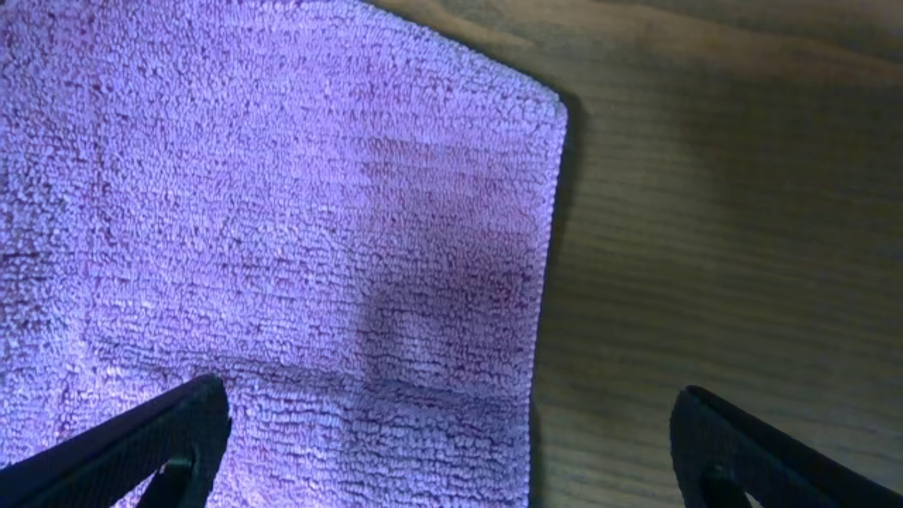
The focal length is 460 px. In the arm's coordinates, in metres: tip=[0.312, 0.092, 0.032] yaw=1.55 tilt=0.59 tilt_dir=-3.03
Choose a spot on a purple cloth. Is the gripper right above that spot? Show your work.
Purple cloth: at (280, 162)
Spot straight below the gripper: (460, 390)
Offset right in the picture ≈ -0.059 m
Offset up in the picture ≈ 0.072 m
Picture right, in the arm's axes = (cos(yaw), sin(yaw)) = (cos(1.55), sin(1.55)) = (0.021, 1.000)
Picture up, in the arm's axes = (-sin(yaw), cos(yaw)) = (-1.000, 0.021)
Move = offset right · picture right + offset up · picture up = -0.059 · (0.021, 1.000) + 0.072 · (-1.000, 0.021) = (-0.073, -0.057) m
Target = tip + move = (0.312, 0.092) + (-0.073, -0.057) = (0.239, 0.035) m
Length of the move = √((-0.073)² + (-0.057)²) = 0.093 m
Lined up (within 0.02 m)? 0.093 ≥ 0.02, so no
